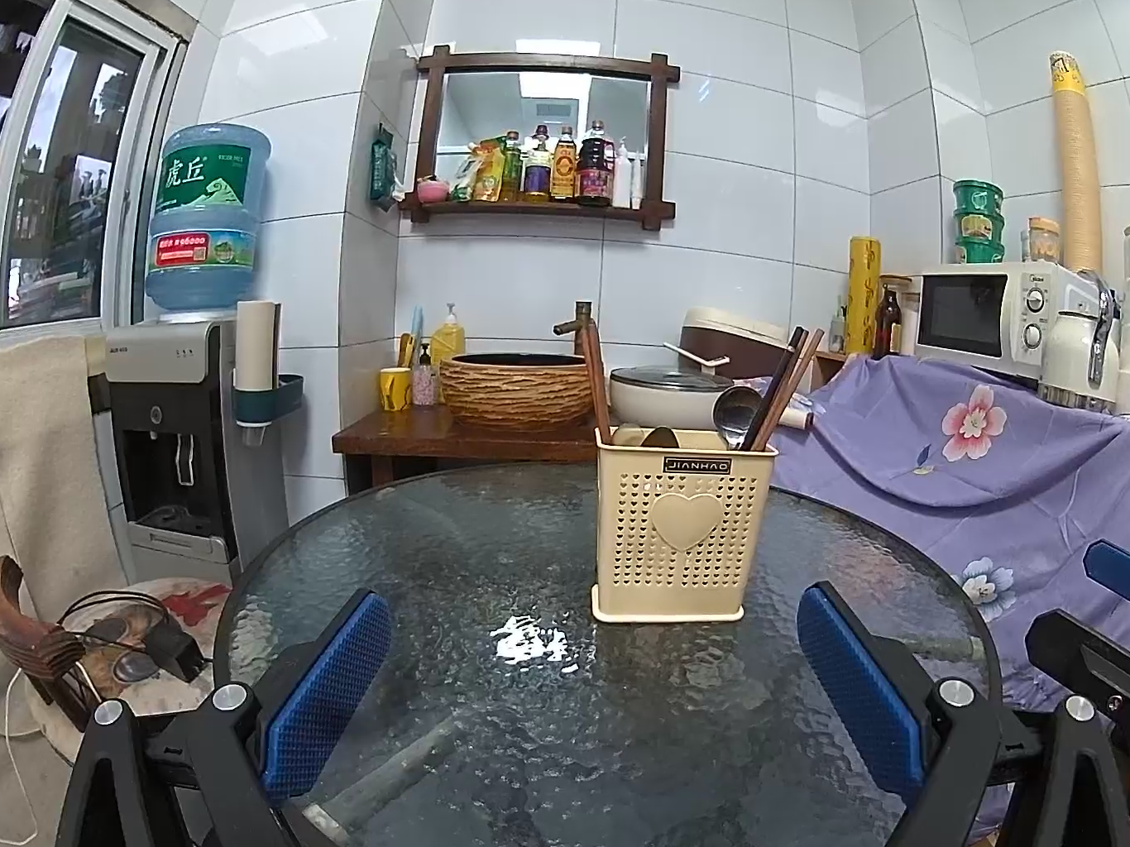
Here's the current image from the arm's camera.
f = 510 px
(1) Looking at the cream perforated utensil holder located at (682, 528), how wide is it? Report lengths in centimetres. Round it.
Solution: 13
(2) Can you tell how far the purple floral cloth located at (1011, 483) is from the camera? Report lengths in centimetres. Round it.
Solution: 65
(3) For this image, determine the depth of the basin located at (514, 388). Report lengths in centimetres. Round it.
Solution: 102
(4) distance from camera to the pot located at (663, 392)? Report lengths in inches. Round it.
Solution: 41
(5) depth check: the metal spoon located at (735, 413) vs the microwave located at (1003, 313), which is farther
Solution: microwave
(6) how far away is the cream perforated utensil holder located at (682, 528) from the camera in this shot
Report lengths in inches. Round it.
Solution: 16
